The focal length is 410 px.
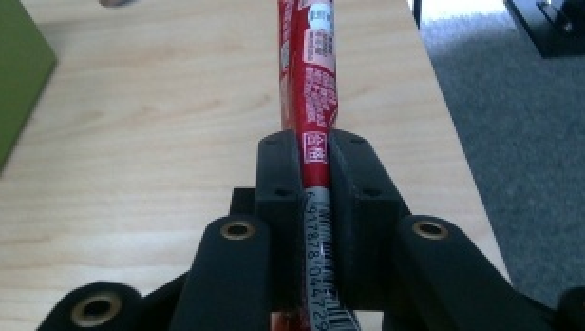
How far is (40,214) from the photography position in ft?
0.76

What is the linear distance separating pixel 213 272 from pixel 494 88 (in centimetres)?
122.5

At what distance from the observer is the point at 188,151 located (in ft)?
0.81

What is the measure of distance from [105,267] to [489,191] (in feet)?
2.98

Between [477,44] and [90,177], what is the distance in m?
1.26

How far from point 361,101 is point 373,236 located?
191mm

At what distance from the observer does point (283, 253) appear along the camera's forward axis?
0.256 feet

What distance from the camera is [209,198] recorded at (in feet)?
0.74

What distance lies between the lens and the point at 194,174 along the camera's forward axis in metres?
0.24

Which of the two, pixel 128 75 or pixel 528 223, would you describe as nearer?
pixel 128 75

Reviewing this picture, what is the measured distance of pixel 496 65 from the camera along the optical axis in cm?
118.4

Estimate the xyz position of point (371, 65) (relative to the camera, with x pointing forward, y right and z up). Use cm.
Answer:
(27.9, 5.3, 6.7)

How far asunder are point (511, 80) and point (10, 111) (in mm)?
1191

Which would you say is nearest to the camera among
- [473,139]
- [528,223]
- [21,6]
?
[21,6]

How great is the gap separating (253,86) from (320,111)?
182 millimetres

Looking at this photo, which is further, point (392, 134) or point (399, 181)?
point (392, 134)

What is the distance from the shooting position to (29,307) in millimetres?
197

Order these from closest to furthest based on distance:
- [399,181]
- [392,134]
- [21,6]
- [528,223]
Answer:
[399,181], [392,134], [21,6], [528,223]

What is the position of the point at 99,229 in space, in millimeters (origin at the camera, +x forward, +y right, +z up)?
(220, -105, -35)

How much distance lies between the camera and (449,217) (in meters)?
0.21

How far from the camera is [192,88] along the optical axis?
28.4cm

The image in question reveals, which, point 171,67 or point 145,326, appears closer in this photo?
point 145,326

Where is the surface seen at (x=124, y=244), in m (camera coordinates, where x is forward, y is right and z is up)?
(0.213, -0.088, -0.041)
